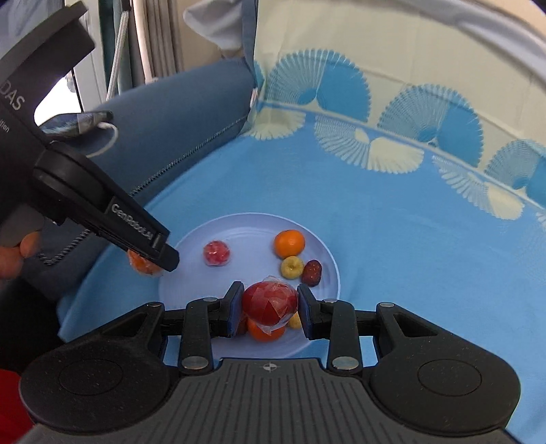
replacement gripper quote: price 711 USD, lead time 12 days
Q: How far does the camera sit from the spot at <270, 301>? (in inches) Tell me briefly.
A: Depth: 5 inches.
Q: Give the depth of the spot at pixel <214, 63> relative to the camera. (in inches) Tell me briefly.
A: 22 inches or so.
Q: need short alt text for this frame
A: A gripper reaches over a white plate of small colorful round items on a blue cloth with fan-shaped patterns.
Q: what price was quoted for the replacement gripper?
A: 711 USD
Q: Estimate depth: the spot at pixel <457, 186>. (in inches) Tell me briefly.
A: It's roughly 17 inches from the lens.
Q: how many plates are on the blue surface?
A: There is one plate.
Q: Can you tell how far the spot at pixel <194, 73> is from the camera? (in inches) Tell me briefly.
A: I'd say 19 inches.
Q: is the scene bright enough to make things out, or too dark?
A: It's bright enough, and the objects are easy to make out.
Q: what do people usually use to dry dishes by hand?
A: A dish towel
